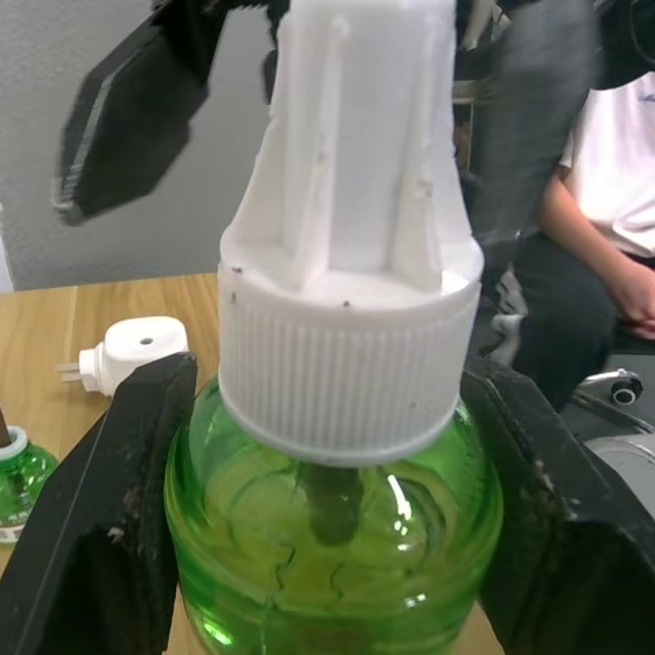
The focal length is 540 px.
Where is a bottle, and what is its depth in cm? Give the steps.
Location: (15, 467)
Edge pixels: (0, 541), (21, 429)
Apparent size = √((21 − 0)² + (541 − 429)²) = 114 px
Real size ≈ 5.6 cm
Depth = focal length × real size ÷ apparent size = 540 × 5.6 ÷ 114 = 26.5 cm
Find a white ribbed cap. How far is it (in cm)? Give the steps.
Location: (352, 255)
Edge pixels: (225, 233), (470, 233)
Apparent size = 470 − 225 = 245 px
Real size ≈ 2.7 cm
Depth = focal length × real size ÷ apparent size = 540 × 2.7 ÷ 245 = 6.0 cm
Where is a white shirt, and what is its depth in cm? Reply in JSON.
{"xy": [635, 150], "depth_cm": 91.4}
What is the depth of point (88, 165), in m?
0.10
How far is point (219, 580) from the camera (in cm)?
6.2
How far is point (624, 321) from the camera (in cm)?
90.4
